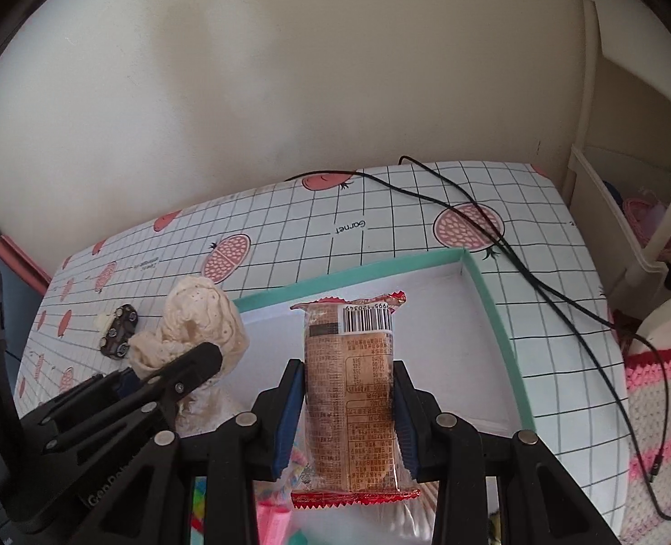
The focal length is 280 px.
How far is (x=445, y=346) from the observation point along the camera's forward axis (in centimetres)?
17.4

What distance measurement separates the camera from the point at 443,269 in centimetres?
19.9

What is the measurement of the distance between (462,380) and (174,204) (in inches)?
21.18

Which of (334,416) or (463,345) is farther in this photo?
(463,345)

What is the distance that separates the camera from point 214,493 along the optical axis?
0.043m

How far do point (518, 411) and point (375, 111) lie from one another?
35.0 centimetres

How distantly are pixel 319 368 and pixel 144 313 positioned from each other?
0.956ft

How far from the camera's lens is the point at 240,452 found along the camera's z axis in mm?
58

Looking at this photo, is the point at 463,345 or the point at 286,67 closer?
the point at 463,345

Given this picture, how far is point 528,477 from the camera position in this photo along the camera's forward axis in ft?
0.139

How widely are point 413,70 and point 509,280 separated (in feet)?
0.860

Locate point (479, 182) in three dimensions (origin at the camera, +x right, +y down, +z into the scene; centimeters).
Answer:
(15.3, -10.0, 26.2)

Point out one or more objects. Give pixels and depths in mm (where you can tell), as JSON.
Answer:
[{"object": "glossy wrapped snack", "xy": [351, 396], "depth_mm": 97}, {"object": "teal tray", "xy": [497, 309]}]

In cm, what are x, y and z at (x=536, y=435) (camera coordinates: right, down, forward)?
(5.8, 4.6, 5.5)

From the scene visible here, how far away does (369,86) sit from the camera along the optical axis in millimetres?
289

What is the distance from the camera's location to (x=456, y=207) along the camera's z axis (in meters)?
0.248

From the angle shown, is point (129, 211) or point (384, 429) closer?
point (384, 429)

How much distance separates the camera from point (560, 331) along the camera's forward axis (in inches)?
6.09
